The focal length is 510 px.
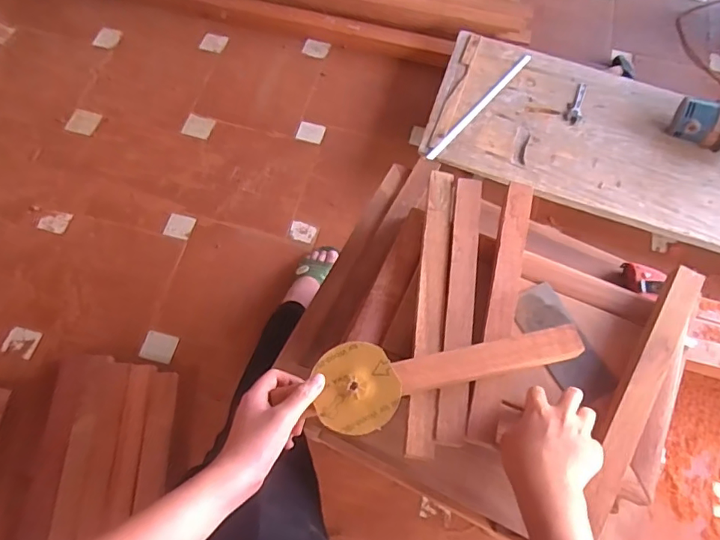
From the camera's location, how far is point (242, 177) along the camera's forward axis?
53.88 inches

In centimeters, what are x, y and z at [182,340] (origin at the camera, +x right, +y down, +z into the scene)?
(-40.5, 16.1, 116.5)

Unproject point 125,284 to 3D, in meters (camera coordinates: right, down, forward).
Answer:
(-0.557, 0.036, 1.218)

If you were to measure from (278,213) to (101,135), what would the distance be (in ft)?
1.84

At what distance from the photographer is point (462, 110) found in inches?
52.03

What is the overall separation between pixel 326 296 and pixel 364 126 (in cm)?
89.2

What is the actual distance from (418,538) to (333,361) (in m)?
0.67

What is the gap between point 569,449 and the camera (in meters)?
0.47

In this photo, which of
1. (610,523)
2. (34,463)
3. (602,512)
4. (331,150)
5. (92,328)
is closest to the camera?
(602,512)

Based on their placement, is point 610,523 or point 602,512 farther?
point 610,523

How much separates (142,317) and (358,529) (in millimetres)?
670

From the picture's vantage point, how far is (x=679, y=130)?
125.0 centimetres

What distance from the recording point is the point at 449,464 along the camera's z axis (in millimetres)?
590

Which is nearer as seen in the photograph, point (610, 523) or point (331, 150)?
point (610, 523)

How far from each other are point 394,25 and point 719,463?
142.9 cm

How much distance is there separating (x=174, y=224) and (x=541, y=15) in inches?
51.75

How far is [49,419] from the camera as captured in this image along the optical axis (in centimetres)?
106.2

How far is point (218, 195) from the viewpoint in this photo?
4.395 ft

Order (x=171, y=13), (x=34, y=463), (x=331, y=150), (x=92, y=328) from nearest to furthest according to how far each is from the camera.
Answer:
(x=34, y=463) → (x=92, y=328) → (x=331, y=150) → (x=171, y=13)

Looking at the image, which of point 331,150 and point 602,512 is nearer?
point 602,512

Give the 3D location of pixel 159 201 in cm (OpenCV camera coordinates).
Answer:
(-52.1, -17.9, 133.8)

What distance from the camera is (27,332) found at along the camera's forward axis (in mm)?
1190

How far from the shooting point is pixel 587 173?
4.098 ft
